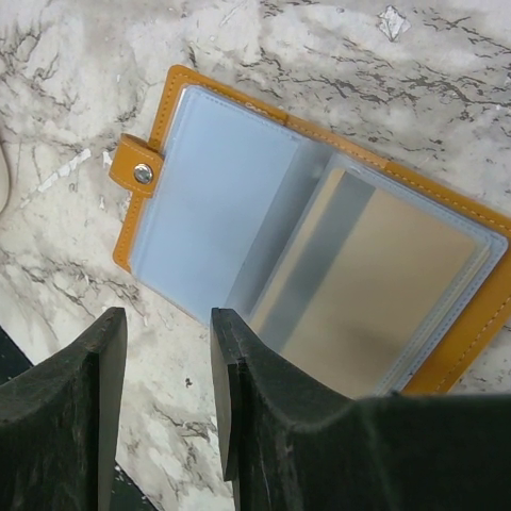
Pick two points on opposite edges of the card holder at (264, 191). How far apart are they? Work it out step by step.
Actual size: about 16.2 cm
Edges: (116, 155), (490, 337)
Apparent size = sqrt((490 - 116)^2 + (337 - 155)^2) = 416 px
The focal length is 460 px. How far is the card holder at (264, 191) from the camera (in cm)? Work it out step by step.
Depth = focal length * actual size / apparent size = 460 * 16.2 / 416 = 17.9 cm
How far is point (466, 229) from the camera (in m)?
0.143
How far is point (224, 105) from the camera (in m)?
0.181
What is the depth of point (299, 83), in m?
0.183
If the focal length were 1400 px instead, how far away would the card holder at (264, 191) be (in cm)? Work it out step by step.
Depth = focal length * actual size / apparent size = 1400 * 16.2 / 416 = 54.5 cm
